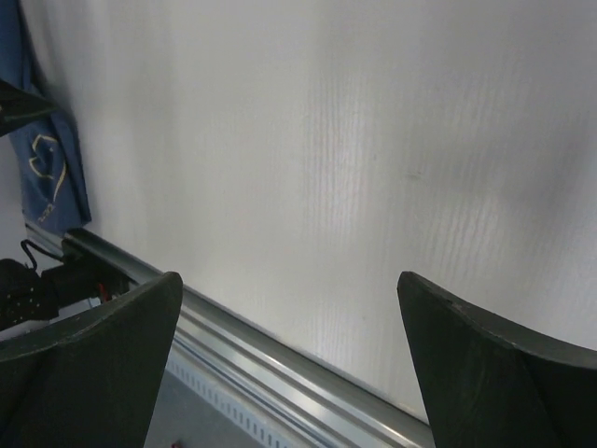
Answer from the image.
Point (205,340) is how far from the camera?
42.7 cm.
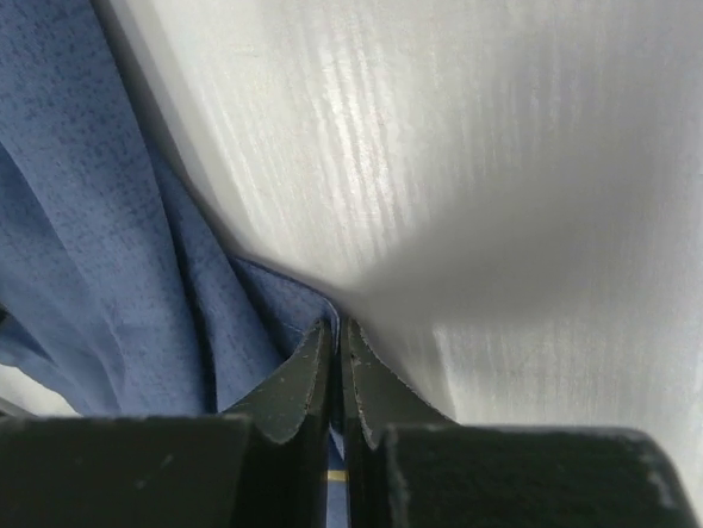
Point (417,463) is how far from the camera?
3.2 cm.
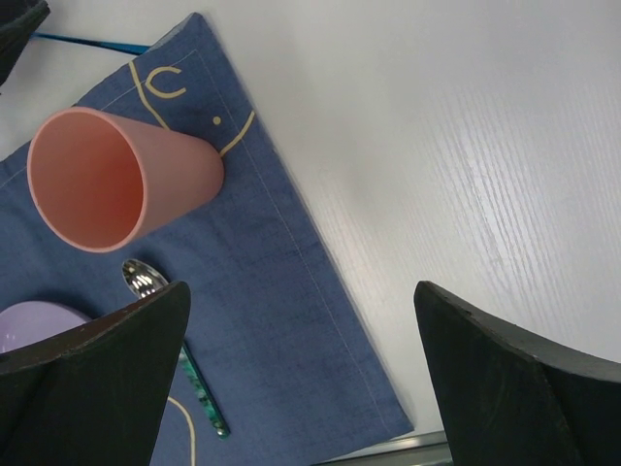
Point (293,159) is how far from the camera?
32.7 cm.
